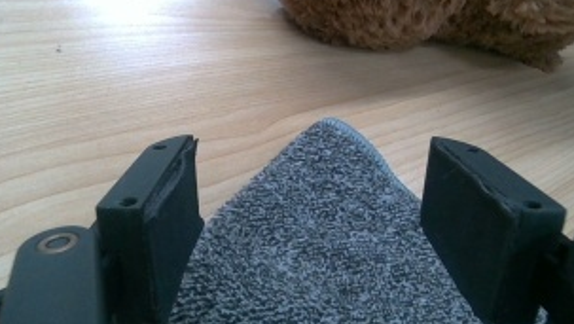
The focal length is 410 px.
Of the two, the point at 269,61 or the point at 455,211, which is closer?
the point at 455,211

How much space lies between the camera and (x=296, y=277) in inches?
5.45

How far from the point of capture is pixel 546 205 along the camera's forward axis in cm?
7.3

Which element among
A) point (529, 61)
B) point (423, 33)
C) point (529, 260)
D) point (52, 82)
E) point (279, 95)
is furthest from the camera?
point (529, 61)

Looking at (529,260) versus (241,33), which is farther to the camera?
(241,33)

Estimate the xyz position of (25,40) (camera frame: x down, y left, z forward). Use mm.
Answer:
(-63, 137, 215)

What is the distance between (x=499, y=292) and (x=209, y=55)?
0.674 ft

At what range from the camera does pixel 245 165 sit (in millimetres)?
192

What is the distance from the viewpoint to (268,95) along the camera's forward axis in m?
0.23

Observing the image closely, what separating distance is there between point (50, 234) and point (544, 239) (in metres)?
0.09

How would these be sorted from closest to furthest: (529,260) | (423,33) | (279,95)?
(529,260), (279,95), (423,33)

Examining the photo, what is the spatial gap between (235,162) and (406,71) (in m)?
0.15

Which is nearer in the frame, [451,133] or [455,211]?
[455,211]

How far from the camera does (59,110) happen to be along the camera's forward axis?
0.19 meters

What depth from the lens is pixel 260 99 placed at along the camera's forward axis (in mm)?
226

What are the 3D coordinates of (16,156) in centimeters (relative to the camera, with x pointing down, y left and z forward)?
(-0.2, 11.1, 16.7)

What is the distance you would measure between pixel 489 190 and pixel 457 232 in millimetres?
15

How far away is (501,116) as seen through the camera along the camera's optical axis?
0.27 meters

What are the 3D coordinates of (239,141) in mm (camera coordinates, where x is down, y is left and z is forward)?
(-10, 23, 202)

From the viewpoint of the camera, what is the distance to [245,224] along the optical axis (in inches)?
5.96

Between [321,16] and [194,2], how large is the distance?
0.281 feet

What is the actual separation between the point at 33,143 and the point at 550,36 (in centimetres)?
32.3

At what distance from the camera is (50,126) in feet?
0.60
